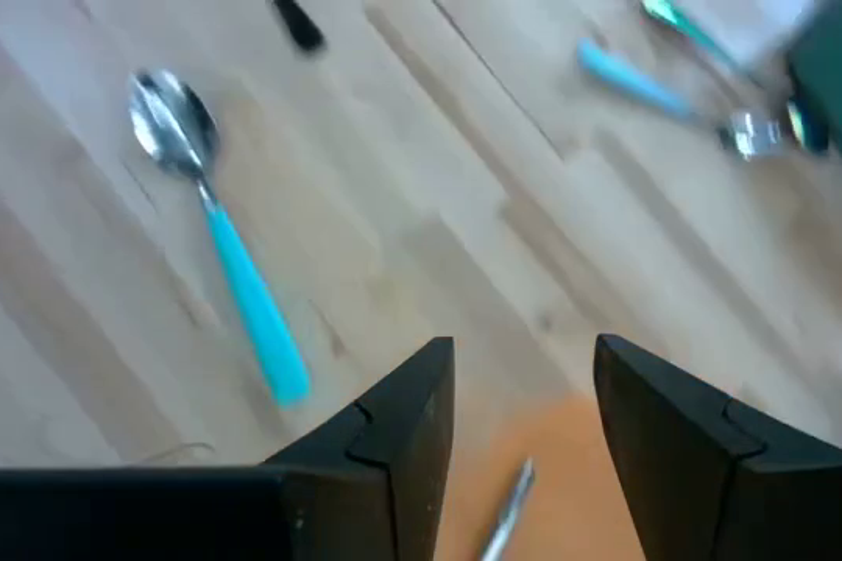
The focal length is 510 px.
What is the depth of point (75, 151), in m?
0.27
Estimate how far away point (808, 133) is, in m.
0.36
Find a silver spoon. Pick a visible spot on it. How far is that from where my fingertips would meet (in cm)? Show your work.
Where the fingertips would meet: at (536, 364), depth ~ 10.9 cm
Silver spoon: at (175, 131), depth ~ 27.2 cm
Ahead = object depth - fingertip depth = 27.2 - 10.9 = 16.3 cm
Right of the fingertips ~ -17.8 cm
Down from the fingertips ~ -9.7 cm
Straight-line distance = sqrt(ahead**2 + right**2 + down**2) = sqrt(16.3**2 + (-17.8)**2 + (-9.7)**2) = 26.0 cm
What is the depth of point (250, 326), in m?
0.27
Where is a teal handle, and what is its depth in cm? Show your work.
Location: (276, 349)
Opposite edges: (208, 200), (297, 399)
Size in the image = sqrt((297 - 208)**2 + (399 - 200)**2) = 218 px
Real size ~ 11.9 cm
Depth = focal length * real size / size in the image = 510 * 11.9 / 218 = 27.8 cm
